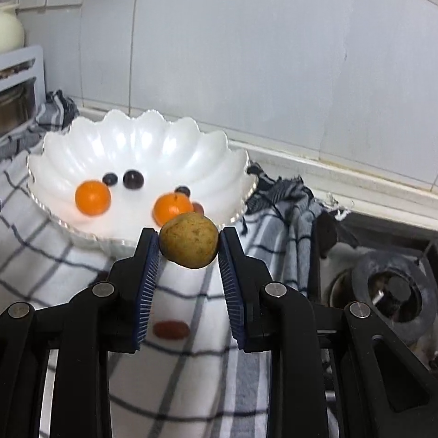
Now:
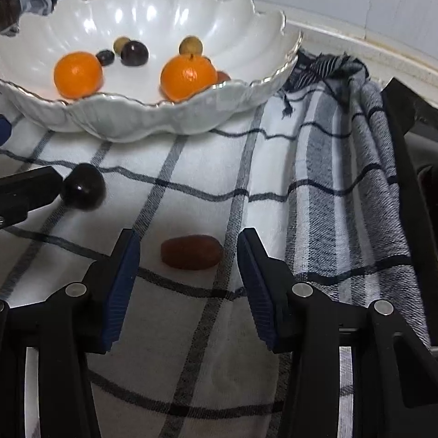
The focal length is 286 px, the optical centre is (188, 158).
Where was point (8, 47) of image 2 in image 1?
[38, 166]
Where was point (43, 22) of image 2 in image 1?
[63, 144]
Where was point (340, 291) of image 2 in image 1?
[260, 355]
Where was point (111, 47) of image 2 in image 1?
[116, 171]
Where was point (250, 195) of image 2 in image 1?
[209, 296]
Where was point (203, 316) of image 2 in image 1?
[176, 365]
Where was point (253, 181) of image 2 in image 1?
[212, 287]
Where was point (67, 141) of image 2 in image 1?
[86, 251]
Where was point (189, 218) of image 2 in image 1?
[169, 309]
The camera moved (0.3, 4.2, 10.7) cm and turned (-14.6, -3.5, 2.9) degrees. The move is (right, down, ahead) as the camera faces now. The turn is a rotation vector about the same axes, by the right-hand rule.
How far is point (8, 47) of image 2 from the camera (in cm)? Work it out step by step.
Same point in image 1: (38, 166)
Lens distortion: too large to triangulate
Depth ≈ 21.8 cm
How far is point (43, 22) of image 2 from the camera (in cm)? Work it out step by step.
Same point in image 1: (63, 144)
Lens distortion: too large to triangulate
Depth ≈ 26.6 cm
